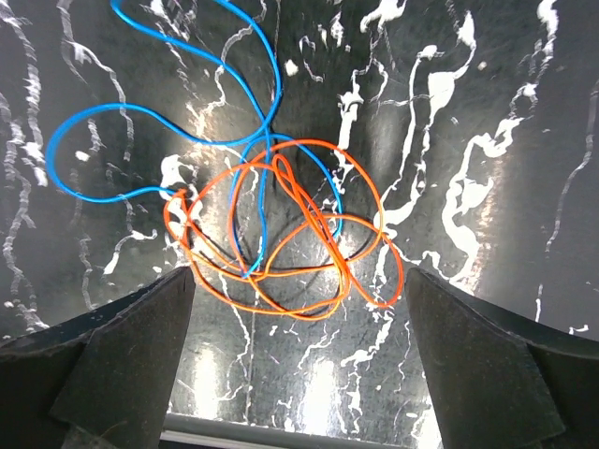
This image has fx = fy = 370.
**Which has the lower depth value, pixel 174,51 or pixel 242,258?**
The nearer one is pixel 174,51.

**Is the camera more than 20 in away from pixel 79,67? Write 1 for yes and 0 for no.**
0

**Let me know the depth of pixel 260,92.**
It's 7.9 in away.

**Depth to pixel 575,199, please.**
It's about 8.1 in away.

**Pixel 564,405 is how far from the camera?**
The camera is 2.4 in from pixel 564,405.

**Distance of pixel 428,122 from the lens?**
It's about 7.8 in away.

